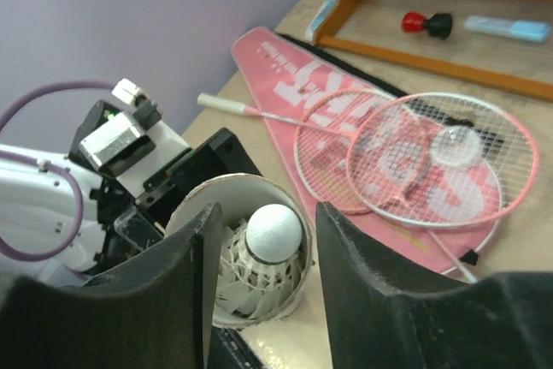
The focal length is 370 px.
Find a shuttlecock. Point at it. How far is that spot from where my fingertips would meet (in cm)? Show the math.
Where the fingertips would meet: pixel (268, 207), depth: about 15.0 cm
Shuttlecock: pixel (261, 266), depth: about 15.7 cm
Forward = object depth - fingertip depth = 15.7 - 15.0 = 0.7 cm
Right of the fingertips: about -0.3 cm
Down from the fingertips: about 2.6 cm
Straight-line distance = sqrt(forward^2 + right^2 + down^2) = sqrt(0.7^2 + (-0.3)^2 + 2.6^2) = 2.7 cm
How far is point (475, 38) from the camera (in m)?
0.585
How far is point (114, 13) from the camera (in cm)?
70.3
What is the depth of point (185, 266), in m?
0.098
